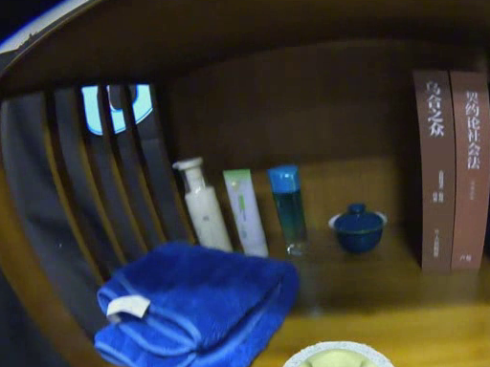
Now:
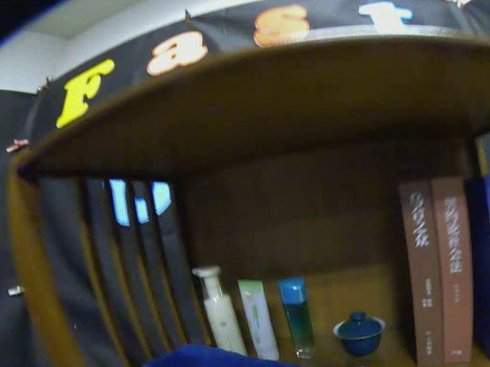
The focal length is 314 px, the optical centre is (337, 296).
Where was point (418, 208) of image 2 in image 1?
[435, 97]
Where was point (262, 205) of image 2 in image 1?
[253, 94]
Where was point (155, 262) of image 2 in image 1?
[132, 163]
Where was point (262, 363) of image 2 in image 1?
[247, 260]
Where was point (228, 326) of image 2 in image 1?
[211, 220]
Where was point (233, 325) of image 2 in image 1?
[218, 219]
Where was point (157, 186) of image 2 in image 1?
[136, 89]
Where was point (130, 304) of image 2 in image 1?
[102, 209]
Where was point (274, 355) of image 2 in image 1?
[262, 250]
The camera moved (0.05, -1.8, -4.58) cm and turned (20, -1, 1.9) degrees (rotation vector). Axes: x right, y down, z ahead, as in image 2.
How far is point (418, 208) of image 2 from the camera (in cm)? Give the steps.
Match in image 1: (435, 97)
Lens distortion: too large to triangulate
Estimated depth ≈ 33.7 cm
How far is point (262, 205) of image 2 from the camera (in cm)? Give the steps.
Match in image 1: (253, 94)
Lens distortion: too large to triangulate
Estimated depth ≈ 51.1 cm
